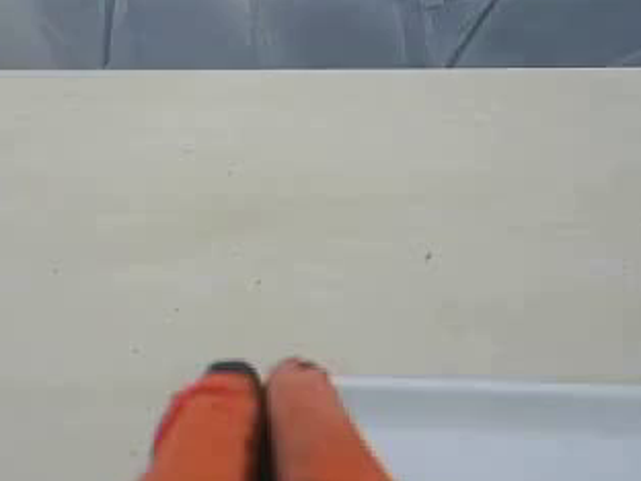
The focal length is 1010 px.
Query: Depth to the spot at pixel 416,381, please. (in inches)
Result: about 15.9 in
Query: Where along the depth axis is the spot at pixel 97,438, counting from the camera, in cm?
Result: about 38.9 cm
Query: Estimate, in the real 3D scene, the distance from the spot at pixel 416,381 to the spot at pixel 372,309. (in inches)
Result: about 2.4 in
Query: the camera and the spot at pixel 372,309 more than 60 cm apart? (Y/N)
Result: N
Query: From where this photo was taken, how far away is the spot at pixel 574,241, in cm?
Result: about 50.7 cm
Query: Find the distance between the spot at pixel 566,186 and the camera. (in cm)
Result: about 55.4 cm
